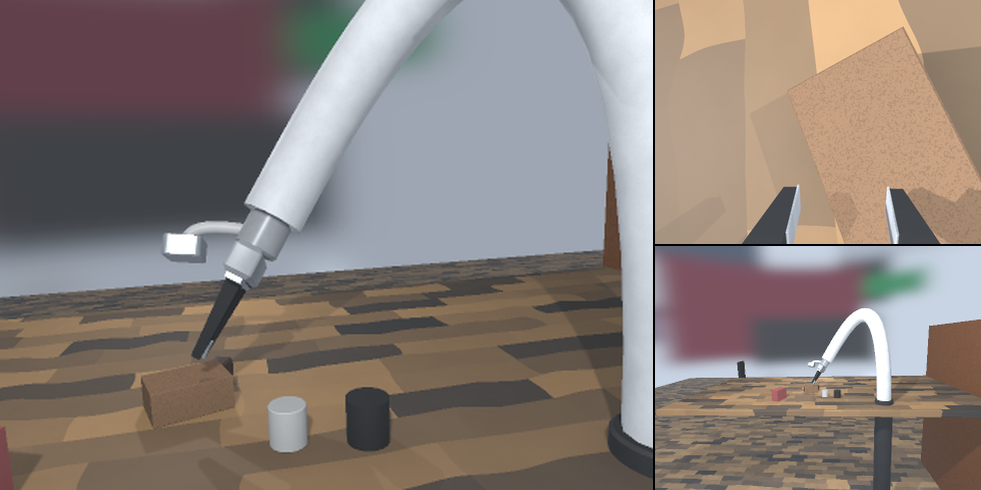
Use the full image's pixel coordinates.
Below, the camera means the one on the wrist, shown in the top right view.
In terms of distance to the camera, between the box @ 893,144 and the surface at 727,81 the larger belongs to the surface at 727,81.
The z-distance from the camera to the surface at 910,131 is 116 mm.
The estimated depth of the surface at 971,211 from the camera is 104 mm.
Relative to the camera, the surface at 954,90 sits at a depth of 144 mm.
Straight-line distance, the box @ 893,144 to the surface at 910,131: 8 mm.
Taking depth into account, the surface at 782,150 and the surface at 727,81 are 59 mm apart.
From the viewpoint, the surface at 782,150 is farther than the surface at 889,143 by approximately 59 mm.
